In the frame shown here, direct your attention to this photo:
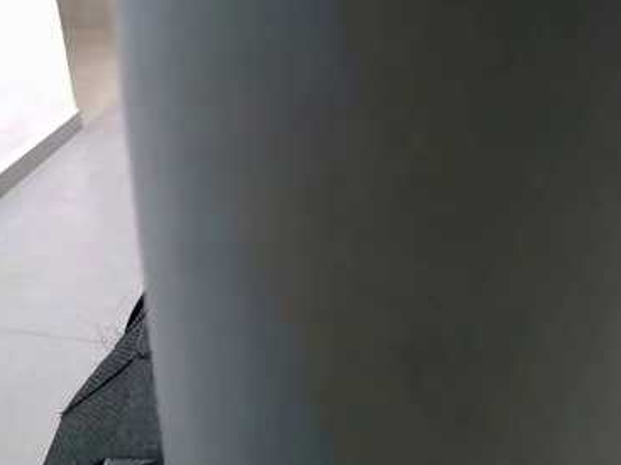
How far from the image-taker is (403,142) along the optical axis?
4.6 centimetres

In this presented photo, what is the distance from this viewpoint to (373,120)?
46 mm

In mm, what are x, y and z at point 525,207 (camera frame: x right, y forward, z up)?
(15, 47, 2)

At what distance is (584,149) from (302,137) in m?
0.019

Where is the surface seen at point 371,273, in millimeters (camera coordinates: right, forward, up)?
(4, 51, -3)

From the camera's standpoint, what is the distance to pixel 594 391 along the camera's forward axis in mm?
54

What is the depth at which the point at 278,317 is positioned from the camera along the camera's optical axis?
2.12 inches

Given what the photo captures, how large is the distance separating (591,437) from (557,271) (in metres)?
0.016

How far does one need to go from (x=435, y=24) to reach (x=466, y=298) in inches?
0.78

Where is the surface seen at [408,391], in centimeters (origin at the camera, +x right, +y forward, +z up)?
(0.8, 5.5, -1.2)

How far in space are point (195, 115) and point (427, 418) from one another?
30 mm

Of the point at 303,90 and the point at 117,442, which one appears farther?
the point at 117,442

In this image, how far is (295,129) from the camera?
47 mm

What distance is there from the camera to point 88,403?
72 mm

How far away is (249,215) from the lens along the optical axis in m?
0.051

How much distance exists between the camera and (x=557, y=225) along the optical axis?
48mm

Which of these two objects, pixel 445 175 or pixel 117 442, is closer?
pixel 445 175

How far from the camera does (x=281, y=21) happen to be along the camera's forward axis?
1.74 inches
